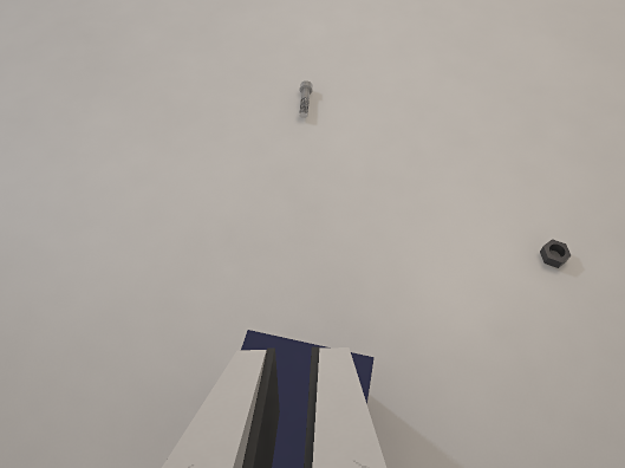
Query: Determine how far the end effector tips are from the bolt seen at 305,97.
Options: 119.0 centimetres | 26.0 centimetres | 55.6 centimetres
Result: 26.0 centimetres
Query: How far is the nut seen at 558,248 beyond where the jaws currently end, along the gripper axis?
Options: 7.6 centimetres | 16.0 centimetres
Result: 16.0 centimetres
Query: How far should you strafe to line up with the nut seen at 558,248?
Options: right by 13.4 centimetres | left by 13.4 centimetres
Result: right by 13.4 centimetres
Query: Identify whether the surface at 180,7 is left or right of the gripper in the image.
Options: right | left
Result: left
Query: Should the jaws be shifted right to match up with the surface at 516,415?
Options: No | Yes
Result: Yes
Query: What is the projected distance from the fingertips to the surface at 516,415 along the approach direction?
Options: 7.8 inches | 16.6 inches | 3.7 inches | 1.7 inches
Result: 3.7 inches
